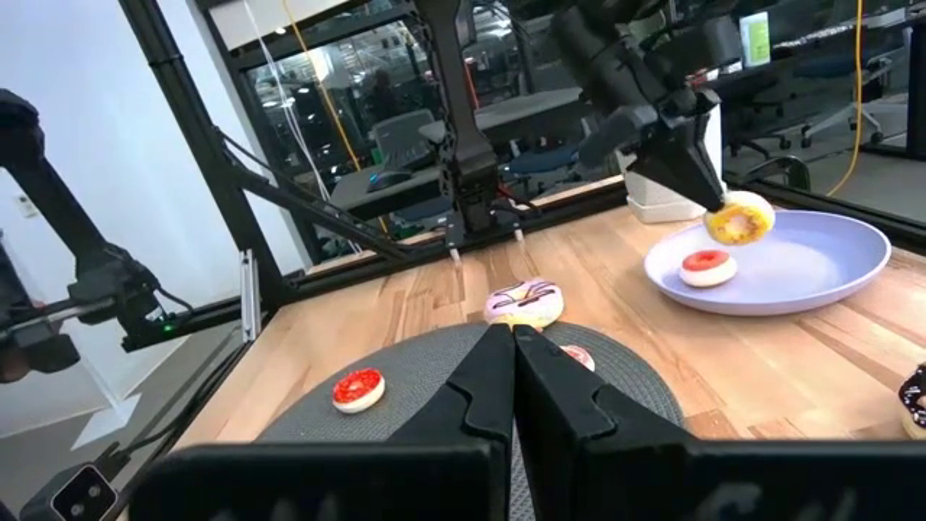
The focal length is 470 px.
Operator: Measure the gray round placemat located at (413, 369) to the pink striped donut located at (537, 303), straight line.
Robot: 5.5 in.
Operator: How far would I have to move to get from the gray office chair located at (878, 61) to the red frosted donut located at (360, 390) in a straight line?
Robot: 169.7 in.
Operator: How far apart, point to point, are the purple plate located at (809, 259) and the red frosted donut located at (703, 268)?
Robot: 3.9 in.
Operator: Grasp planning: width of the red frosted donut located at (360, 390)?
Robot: 1.9 in.
